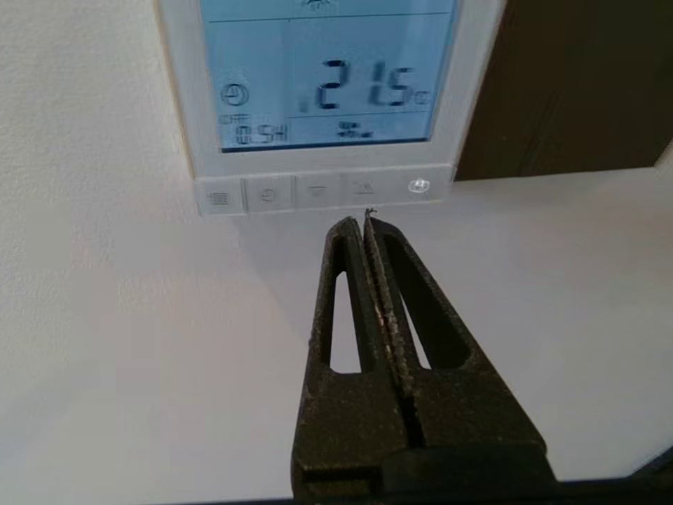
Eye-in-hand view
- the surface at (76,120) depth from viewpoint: 12.8 cm
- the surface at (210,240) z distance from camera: 17.0 cm
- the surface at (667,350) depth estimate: 29.1 cm
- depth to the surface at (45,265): 16.3 cm
